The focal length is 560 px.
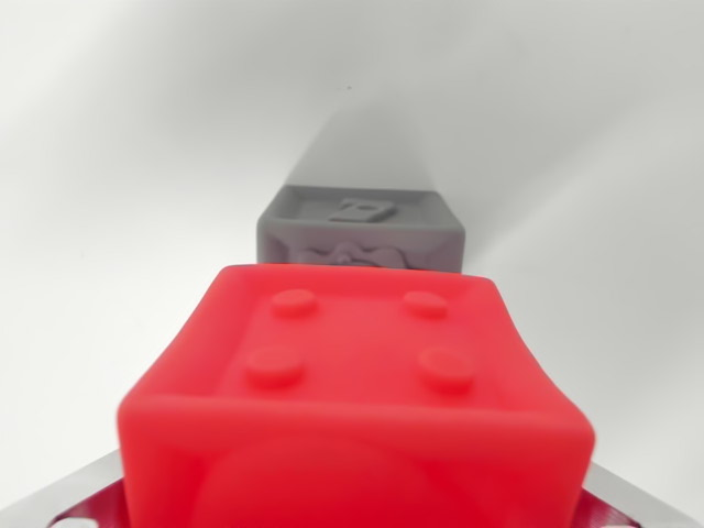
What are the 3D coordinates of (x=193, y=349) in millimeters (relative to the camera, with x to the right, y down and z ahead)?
(-23, 11, 76)

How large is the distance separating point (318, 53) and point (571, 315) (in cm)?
12.9

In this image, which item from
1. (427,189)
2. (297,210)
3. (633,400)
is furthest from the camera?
(633,400)

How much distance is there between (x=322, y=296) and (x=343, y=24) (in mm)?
115

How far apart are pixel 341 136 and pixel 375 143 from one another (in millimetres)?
12

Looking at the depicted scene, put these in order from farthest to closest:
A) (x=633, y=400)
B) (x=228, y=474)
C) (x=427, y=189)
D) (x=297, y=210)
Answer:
(x=633, y=400)
(x=427, y=189)
(x=297, y=210)
(x=228, y=474)

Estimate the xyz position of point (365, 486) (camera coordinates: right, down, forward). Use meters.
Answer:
(0.001, 0.027, 0.069)

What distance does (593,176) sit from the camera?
0.627 feet

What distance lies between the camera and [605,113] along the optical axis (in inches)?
7.28

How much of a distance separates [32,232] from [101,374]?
59mm

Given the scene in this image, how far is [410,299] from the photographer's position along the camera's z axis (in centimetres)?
9.4

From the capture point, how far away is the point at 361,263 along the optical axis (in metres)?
0.149

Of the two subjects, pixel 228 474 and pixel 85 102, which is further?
pixel 85 102

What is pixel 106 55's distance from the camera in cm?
18.1

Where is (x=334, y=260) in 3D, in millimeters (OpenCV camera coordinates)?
(-7, -2, 149)

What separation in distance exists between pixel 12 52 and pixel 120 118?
0.038m

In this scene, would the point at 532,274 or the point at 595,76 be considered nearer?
the point at 595,76

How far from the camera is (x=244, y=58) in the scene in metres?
0.180

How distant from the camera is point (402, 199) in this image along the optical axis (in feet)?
0.624

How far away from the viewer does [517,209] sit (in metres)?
0.195

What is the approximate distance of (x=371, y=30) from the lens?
0.178 m

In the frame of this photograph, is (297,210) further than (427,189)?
No

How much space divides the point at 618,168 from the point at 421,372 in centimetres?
14.9
